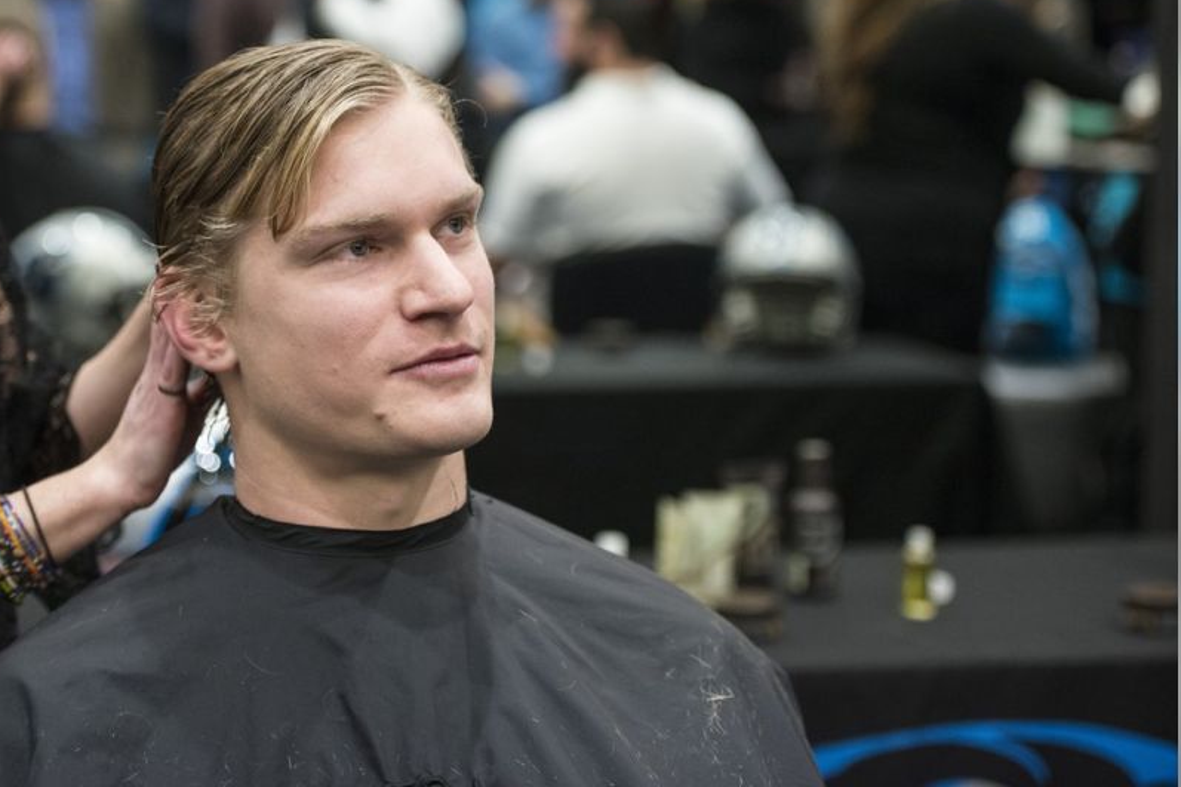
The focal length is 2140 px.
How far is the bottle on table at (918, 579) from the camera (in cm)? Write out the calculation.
Endpoints: (916, 525), (919, 622)
True size ≈ 11.6 cm
Apparent size = √((919 - 916)² + (622 - 525)²) = 97 px
Distance from the camera = focal length × true size / apparent size = 2140 × 11.6 / 97 = 255.9 cm
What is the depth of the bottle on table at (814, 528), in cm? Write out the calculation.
Endpoints: (814, 437), (814, 600)
True size ≈ 20.0 cm
Apparent size = 600 - 437 = 163 px
Distance from the camera = focal length × true size / apparent size = 2140 × 20.0 / 163 = 262.6 cm
